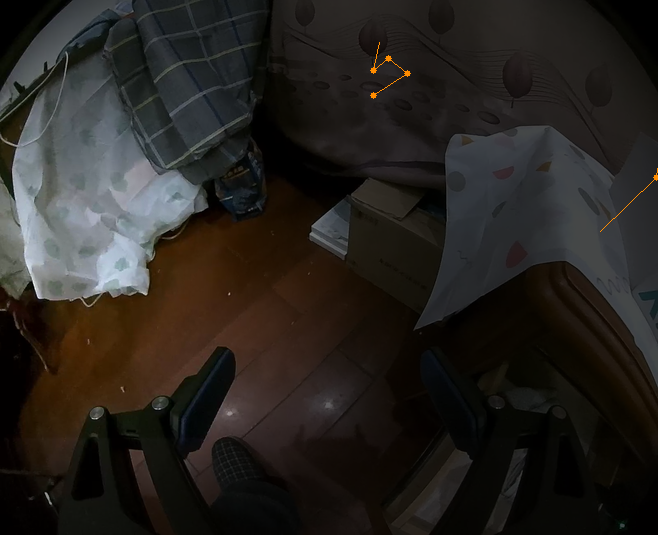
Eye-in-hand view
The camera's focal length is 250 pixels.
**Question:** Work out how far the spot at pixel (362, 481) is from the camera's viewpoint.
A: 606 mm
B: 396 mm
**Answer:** B: 396 mm

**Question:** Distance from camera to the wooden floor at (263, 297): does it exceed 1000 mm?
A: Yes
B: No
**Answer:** B: No

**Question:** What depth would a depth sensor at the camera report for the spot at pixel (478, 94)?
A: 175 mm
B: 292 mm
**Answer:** B: 292 mm

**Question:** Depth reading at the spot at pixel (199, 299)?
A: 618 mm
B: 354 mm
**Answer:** A: 618 mm

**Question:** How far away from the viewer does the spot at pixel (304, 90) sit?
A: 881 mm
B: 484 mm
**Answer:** B: 484 mm

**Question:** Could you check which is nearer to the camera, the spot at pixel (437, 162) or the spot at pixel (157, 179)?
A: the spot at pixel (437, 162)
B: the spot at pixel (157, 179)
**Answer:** A: the spot at pixel (437, 162)

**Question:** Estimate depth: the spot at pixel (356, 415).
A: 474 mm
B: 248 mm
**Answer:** A: 474 mm

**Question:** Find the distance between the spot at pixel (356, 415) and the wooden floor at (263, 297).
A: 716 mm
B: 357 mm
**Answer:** B: 357 mm

